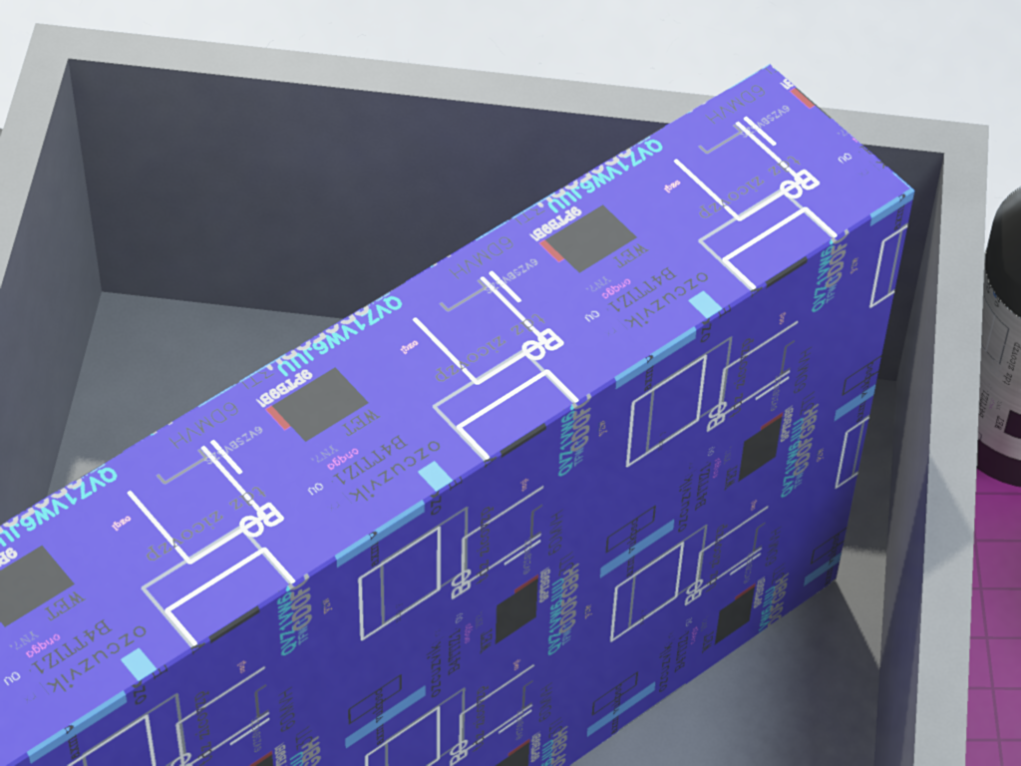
1. As seen in the photo, which lies farther from the camera: the point at 138,291 or the point at 919,661? Reply in plain English.
The farther one is the point at 138,291.
2. As seen in the photo, which lies farther from the camera: the point at 989,214 or the point at 322,241? Reply in plain English.
The farther one is the point at 989,214.
3. As seen in the photo, which lies farther from the camera: the point at 951,665 or the point at 245,258? Reply in plain English.
The farther one is the point at 245,258.
4. How far is the point at 244,607 from me, looking through this camera? (Unit: inches) Reply in plain English.
Around 28.0 inches.
5. Find the real distance, not the image one, between the point at 245,258 and the point at 322,241. (Unit: inches) Reply in plain English.
I get 1.2 inches.
6. The point at 244,607 is how far from the point at 989,214? (Unit: inches) Reply in plain English.
~56.2 inches
